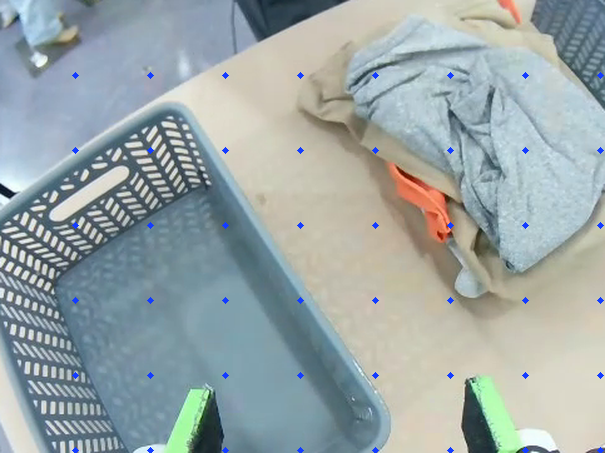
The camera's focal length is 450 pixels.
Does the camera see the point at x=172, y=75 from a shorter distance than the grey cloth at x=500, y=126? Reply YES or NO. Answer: NO
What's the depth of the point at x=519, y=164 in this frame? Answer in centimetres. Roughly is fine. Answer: 33 cm
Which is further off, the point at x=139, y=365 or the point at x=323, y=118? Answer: the point at x=323, y=118
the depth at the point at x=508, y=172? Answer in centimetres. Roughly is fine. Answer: 33 cm
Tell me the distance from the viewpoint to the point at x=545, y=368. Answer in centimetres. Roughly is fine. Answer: 37 cm
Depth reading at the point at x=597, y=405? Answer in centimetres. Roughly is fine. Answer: 35 cm
